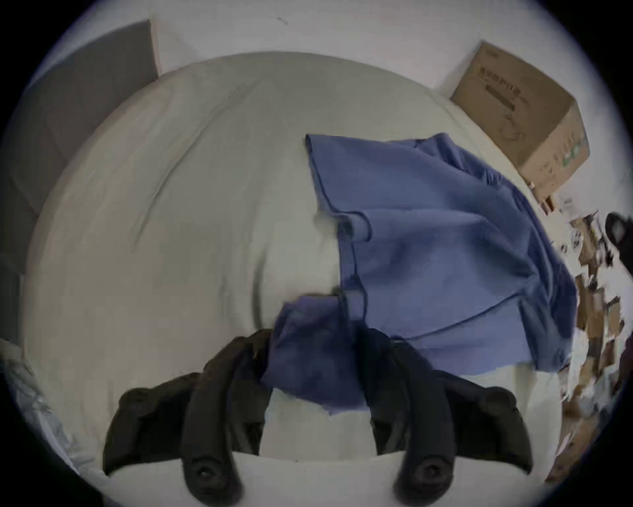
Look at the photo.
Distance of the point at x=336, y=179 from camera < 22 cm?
yes

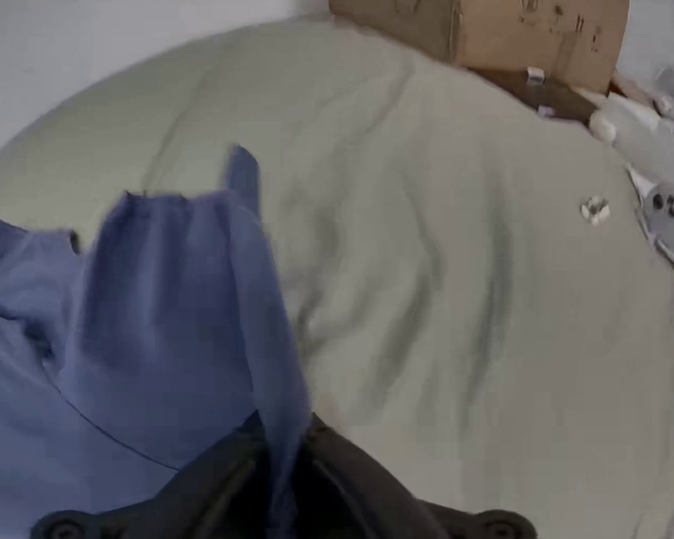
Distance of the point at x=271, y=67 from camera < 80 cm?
yes

